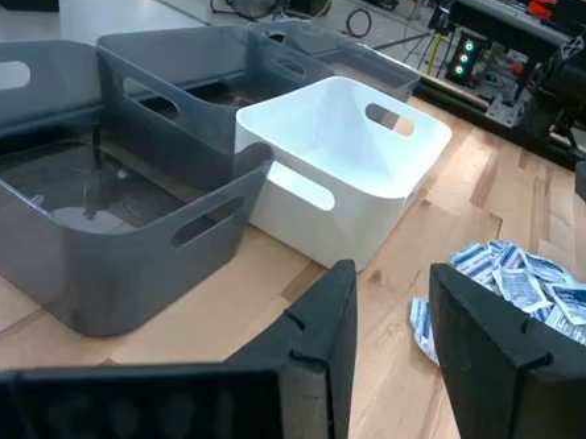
**Question:** How far away is the white bin at pixel [379, 169] from the hand's fingertips?
**Answer:** Around 372 mm to the white bin at pixel [379, 169].

**Question:** How far away is the grey bin at pixel [89, 199] from the hand's fingertips?
**Answer:** Around 318 mm to the grey bin at pixel [89, 199].

